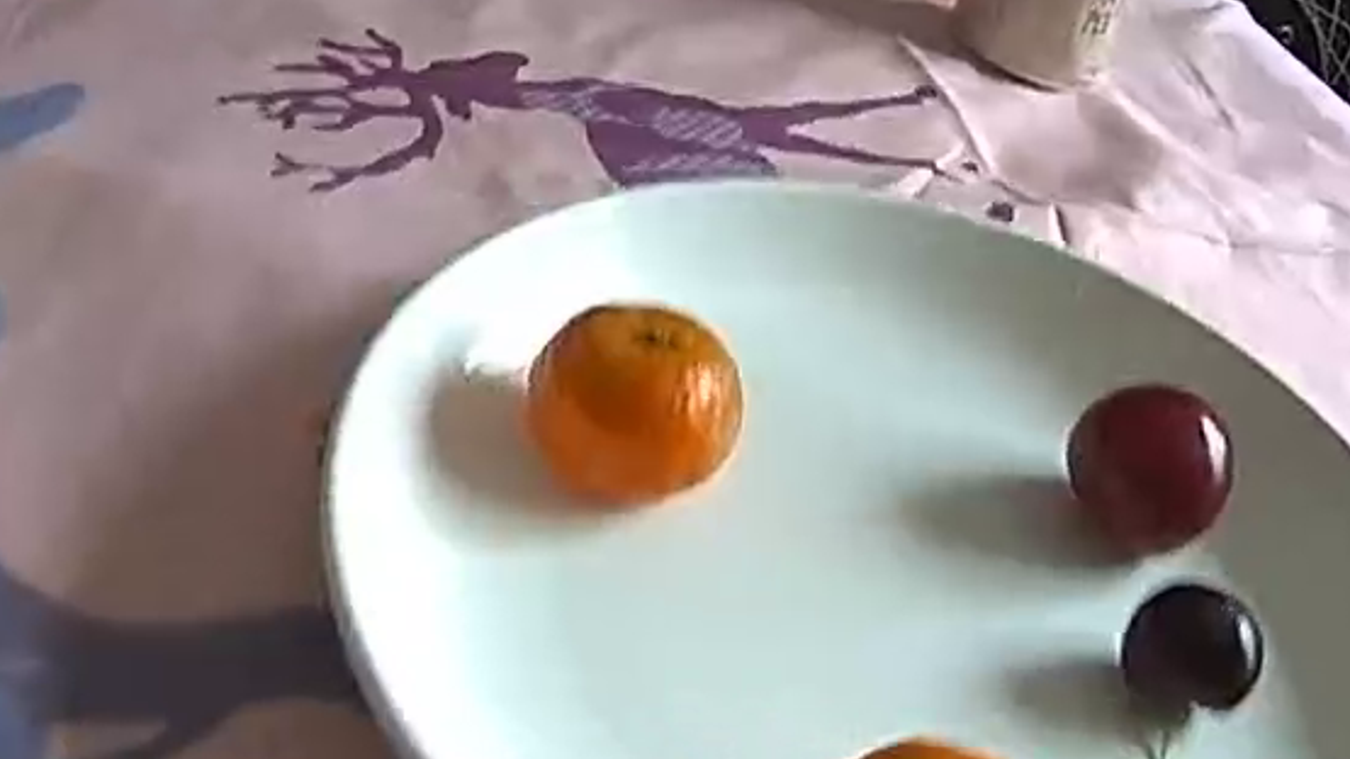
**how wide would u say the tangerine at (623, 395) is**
46 mm

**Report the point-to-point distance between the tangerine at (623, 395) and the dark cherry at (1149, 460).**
121 mm

